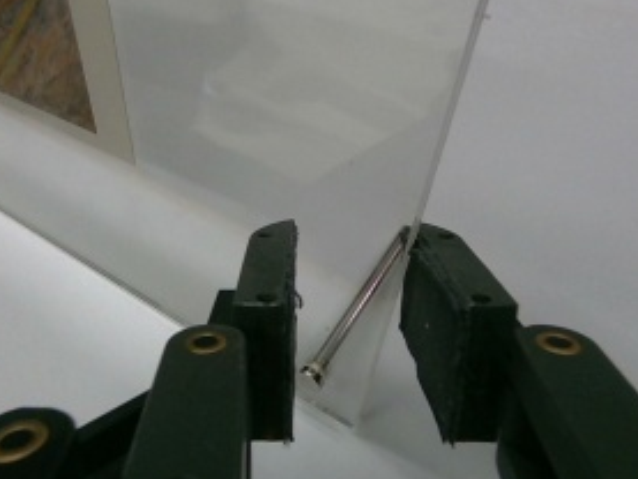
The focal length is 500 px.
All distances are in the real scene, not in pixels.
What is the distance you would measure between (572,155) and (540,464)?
0.162 meters

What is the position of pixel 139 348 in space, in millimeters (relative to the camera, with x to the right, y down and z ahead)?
(-57, 35, 158)

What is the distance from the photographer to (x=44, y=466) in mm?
53

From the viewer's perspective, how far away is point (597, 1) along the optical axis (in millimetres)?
263

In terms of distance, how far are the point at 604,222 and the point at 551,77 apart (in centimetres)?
8.3

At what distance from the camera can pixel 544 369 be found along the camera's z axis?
6.5 cm

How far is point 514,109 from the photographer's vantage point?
0.705 feet

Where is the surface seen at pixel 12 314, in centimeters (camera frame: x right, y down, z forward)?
(-10.4, 2.5, 16.7)

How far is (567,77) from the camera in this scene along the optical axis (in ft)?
0.743

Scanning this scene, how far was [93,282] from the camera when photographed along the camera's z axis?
0.174m

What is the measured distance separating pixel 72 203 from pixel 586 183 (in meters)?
0.198

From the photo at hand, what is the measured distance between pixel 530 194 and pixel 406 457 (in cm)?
10.7

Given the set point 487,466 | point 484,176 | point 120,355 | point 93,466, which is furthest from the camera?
point 484,176

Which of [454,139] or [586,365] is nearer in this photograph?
[586,365]

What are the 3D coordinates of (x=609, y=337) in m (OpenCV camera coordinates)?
(0.088, 0.030, 0.153)

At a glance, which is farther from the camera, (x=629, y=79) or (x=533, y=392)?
(x=629, y=79)

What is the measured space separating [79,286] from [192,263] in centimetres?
4.0

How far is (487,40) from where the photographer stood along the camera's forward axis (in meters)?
0.245

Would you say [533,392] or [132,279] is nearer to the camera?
[533,392]

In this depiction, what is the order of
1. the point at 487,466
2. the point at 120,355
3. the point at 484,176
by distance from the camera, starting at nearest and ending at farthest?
the point at 487,466
the point at 120,355
the point at 484,176

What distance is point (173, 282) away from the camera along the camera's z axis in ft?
0.565

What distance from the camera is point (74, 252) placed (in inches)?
7.12

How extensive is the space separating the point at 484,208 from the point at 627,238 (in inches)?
1.90
